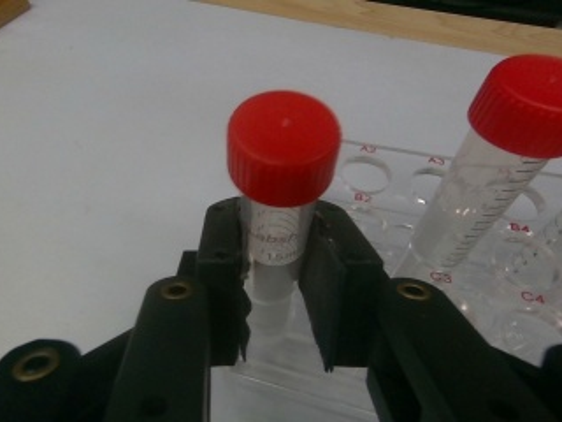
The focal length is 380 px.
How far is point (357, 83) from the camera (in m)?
0.279
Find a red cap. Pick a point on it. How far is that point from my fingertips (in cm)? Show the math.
Where the fingertips would meet: pixel (264, 232), depth ≈ 11.2 cm
Red cap: pixel (283, 127), depth ≈ 6.0 cm
Ahead = object depth - fingertip depth = 6.0 - 11.2 = -5.2 cm
Right of the fingertips ≈ -0.1 cm
Down from the fingertips ≈ -2.0 cm
Straight-line distance = √(ahead² + right² + down²) = √((-5.2)² + (-0.1)² + (-2.0)²) = 5.6 cm
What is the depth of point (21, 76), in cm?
30.5
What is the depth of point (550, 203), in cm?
12.3
